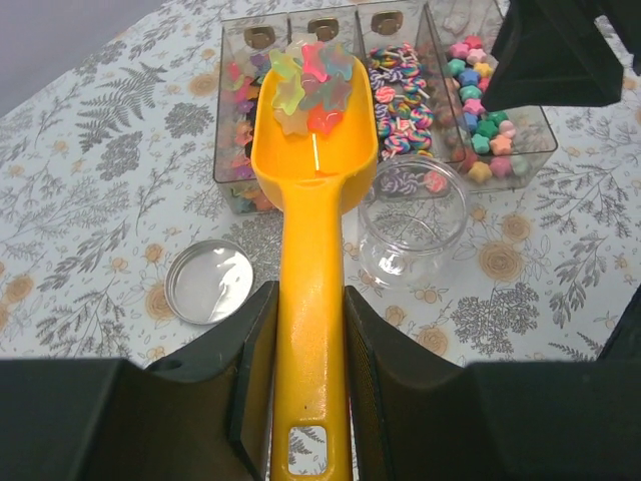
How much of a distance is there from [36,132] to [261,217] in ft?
1.078

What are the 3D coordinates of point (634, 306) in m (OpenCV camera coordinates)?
(0.288, 0.055, 0.348)

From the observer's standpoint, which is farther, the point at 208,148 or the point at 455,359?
the point at 208,148

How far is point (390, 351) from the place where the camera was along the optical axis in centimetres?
8.4

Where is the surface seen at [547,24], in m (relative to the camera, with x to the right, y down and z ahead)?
(0.112, -0.105, 0.185)

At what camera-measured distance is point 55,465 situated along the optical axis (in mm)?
29

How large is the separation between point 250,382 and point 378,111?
16.90 inches

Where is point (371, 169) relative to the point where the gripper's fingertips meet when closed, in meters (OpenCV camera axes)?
(0.027, -0.051, 0.023)

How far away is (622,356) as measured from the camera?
0.331 meters

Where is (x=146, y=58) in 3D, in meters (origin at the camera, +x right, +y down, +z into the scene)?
(-0.229, -0.256, 0.538)

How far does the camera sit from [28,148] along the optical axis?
48.4 cm

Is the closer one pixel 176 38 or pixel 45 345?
pixel 45 345

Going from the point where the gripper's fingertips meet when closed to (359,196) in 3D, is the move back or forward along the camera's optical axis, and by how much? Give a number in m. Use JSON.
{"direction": "forward", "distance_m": 0.028}

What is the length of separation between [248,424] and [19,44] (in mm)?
638

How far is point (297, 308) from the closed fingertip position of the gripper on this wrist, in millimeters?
23

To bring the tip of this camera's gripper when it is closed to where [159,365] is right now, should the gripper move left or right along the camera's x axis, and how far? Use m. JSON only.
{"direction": "left", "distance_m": 0.027}

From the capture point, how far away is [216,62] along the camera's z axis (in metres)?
0.522

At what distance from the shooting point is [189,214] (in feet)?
1.391

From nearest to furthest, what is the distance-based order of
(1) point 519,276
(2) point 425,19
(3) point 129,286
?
(1) point 519,276 → (3) point 129,286 → (2) point 425,19

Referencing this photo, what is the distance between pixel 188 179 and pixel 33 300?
200mm

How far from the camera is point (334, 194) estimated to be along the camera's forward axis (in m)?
0.153

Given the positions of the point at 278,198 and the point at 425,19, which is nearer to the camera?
the point at 278,198

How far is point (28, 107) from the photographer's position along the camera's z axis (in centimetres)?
51.6

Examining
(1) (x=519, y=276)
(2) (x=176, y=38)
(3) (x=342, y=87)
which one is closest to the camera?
(3) (x=342, y=87)

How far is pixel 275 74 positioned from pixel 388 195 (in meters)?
0.226

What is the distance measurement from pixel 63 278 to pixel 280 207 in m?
0.342

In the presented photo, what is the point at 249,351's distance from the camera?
83 millimetres
